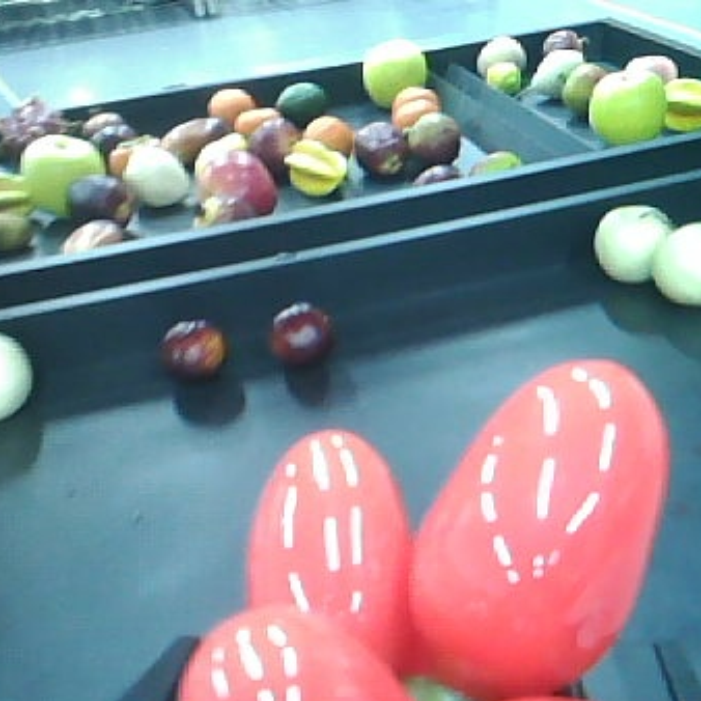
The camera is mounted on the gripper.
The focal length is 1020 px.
Is the breadth of the red fruit seen at 534,540 smaller than 7 cm? Yes.
For this image, determine the depth of the red fruit seen at 534,540. In cm, please. 11.4
